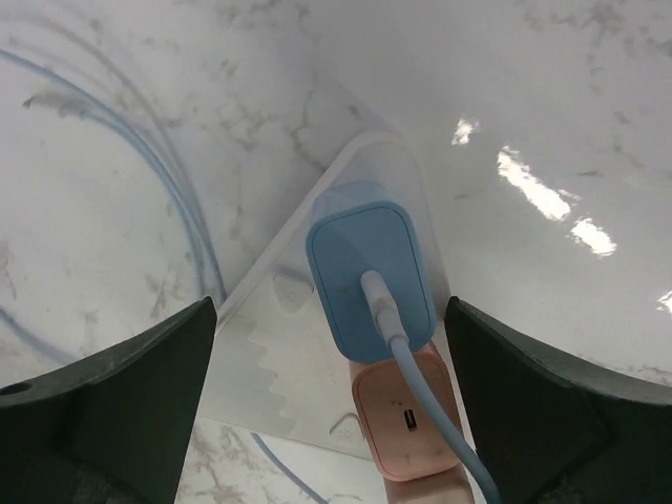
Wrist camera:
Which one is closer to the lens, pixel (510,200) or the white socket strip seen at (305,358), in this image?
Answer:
Pixel (510,200), I think.
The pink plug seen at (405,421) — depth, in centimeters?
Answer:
Around 13.8 centimeters.
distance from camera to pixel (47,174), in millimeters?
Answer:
That's 197 millimeters.
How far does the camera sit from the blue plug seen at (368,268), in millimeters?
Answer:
Roughly 129 millimeters.
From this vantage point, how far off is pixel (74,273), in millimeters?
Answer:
215 millimeters, roughly.
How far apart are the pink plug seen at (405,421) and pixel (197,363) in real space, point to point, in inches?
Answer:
My estimate is 2.8 inches.
